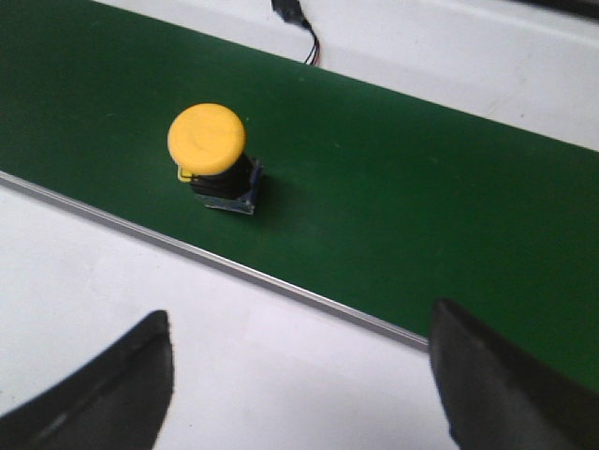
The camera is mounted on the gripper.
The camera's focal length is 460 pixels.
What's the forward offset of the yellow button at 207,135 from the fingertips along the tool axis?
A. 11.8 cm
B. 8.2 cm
A
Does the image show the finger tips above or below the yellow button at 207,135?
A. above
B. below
B
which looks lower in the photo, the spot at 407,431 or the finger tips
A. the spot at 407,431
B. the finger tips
A
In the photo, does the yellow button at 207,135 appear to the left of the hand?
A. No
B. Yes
B
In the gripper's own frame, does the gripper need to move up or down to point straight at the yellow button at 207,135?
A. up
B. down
A
